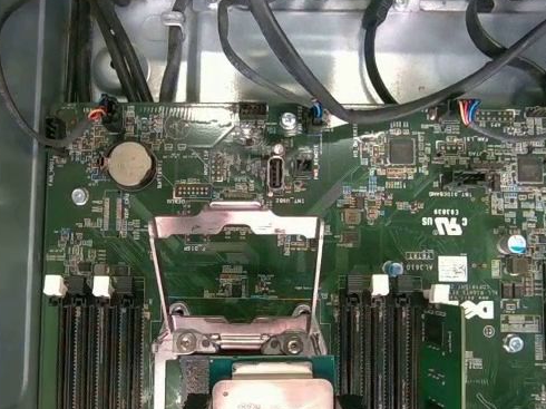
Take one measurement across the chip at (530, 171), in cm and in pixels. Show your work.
Physical size ≈ 1.3 cm
Edges: (530, 154), (530, 182)
Apparent size = 182 - 154 = 28 px
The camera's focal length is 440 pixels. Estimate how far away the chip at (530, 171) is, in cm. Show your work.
Depth = focal length × physical size / apparent size = 440 × 1.3 / 28 = 20.4 cm
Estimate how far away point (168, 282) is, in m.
0.198
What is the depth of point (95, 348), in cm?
19.5
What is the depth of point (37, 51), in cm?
19.4
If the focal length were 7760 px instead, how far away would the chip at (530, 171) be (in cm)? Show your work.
Depth = focal length × physical size / apparent size = 7760 × 1.3 / 28 = 360.3 cm
